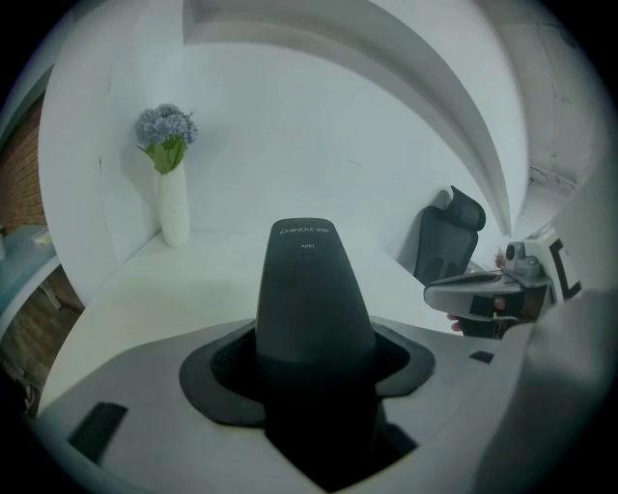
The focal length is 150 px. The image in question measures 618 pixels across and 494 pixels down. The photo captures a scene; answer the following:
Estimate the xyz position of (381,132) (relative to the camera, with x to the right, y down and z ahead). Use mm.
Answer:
(234, -370, 376)

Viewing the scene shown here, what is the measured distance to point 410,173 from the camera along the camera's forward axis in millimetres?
472

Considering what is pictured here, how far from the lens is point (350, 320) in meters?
0.075

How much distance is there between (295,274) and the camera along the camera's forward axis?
9.4 centimetres

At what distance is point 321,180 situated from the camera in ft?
1.350

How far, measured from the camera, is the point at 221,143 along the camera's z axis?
292 millimetres

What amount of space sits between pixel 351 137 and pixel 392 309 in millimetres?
480

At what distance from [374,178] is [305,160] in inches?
9.62

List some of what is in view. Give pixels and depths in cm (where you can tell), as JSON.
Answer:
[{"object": "black office chair", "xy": [450, 241]}, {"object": "dark telephone handset", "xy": [315, 309], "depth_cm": 7.9}]

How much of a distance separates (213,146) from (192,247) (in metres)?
0.263

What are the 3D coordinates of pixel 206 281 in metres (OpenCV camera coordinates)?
(-0.196, 0.067, 0.238)

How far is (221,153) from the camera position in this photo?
304 millimetres

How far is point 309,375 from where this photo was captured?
58 mm

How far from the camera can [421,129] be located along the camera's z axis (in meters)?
0.390

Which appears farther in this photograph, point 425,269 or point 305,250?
point 425,269

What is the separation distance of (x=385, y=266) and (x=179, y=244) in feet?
2.012

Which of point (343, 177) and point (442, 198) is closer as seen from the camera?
point (343, 177)

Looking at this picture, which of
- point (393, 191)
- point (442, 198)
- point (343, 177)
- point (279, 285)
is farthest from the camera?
point (442, 198)
